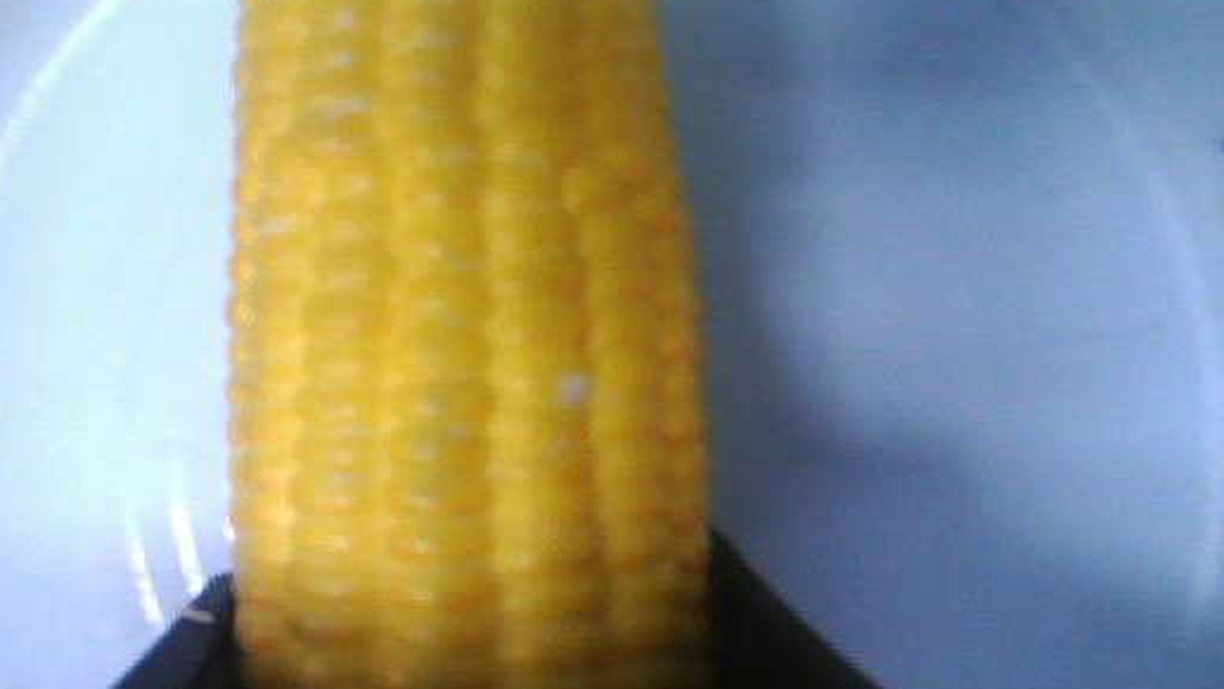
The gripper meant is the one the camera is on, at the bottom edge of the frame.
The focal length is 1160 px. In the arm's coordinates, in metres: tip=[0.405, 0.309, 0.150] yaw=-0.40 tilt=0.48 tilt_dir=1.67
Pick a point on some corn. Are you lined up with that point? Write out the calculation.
Corn: pixel (469, 417)
Where the gripper would land: (489, 657)
Offset right in the image ≈ 0.005 m
Offset up in the image ≈ 0.024 m
Image right, in the arm's axes = (cos(yaw), sin(yaw)) = (cos(-0.40), sin(-0.40)) = (0.921, -0.389)
Image up, in the arm's axes = (-sin(yaw), cos(yaw)) = (0.389, 0.921)
Move = offset right × image right + offset up × image up = 0.005 × (0.921, -0.389) + 0.024 × (0.389, 0.921) = (0.014, 0.020) m
Goal = tip + move = (0.405, 0.309) + (0.014, 0.020) = (0.419, 0.329) m
Distance to move = √(0.014² + 0.020²) = 0.024 m
Lined up (within 0.02 m)? 0.024 ≥ 0.02, so no
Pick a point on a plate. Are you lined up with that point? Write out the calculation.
Plate: pixel (943, 15)
Where the gripper would land: (489, 657)
Offset right in the image ≈ 0.049 m
Offset up in the image ≈ 0.067 m
Image right, in the arm's axes = (cos(yaw), sin(yaw)) = (cos(-0.40), sin(-0.40)) = (0.921, -0.389)
Image up, in the arm's axes = (-sin(yaw), cos(yaw)) = (0.389, 0.921)
Move = offset right × image right + offset up × image up = 0.049 × (0.921, -0.389) + 0.067 × (0.389, 0.921) = (0.071, 0.043) m
Goal = tip + move = (0.405, 0.309) + (0.071, 0.043) = (0.476, 0.352) m
Distance to move = √(0.071² + 0.043²) = 0.083 m
Lined up (within 0.02 m)? 0.083 ≥ 0.02, so no
